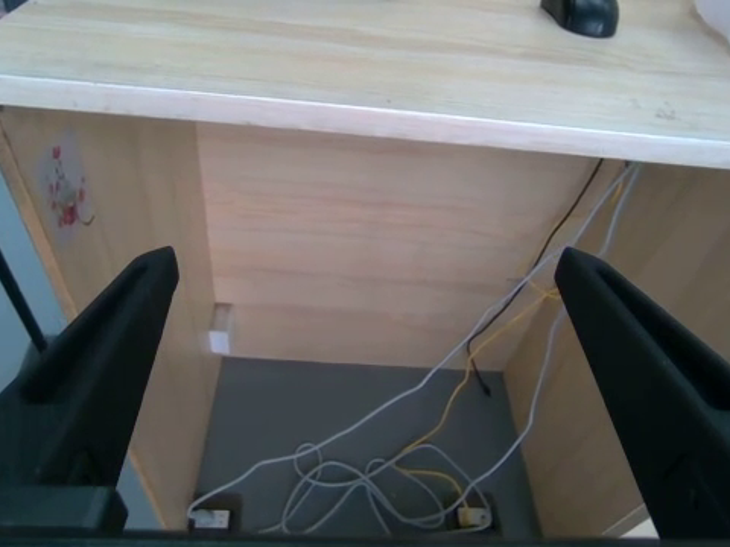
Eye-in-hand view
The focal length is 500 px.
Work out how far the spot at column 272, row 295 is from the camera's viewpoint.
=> Around 1113 millimetres
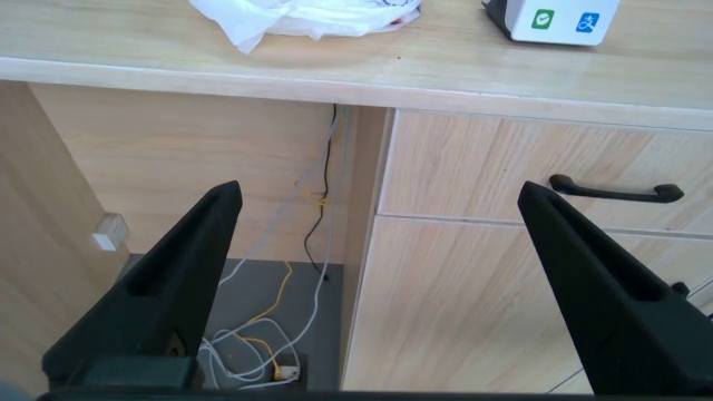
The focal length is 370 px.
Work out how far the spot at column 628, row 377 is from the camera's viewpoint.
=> Around 78 millimetres
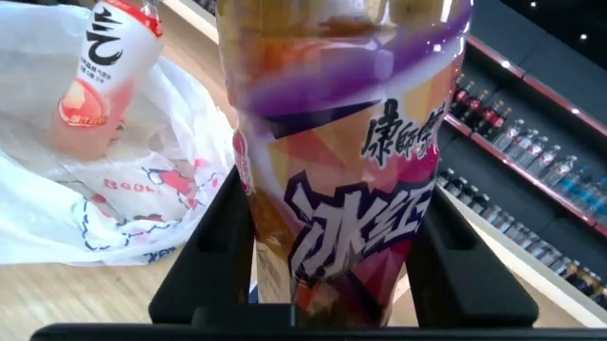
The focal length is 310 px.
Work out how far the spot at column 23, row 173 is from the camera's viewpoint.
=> Around 251 millimetres
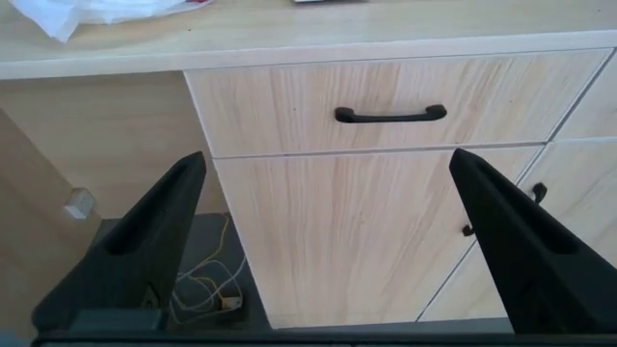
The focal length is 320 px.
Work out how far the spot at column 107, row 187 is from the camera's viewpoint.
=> Around 1214 millimetres
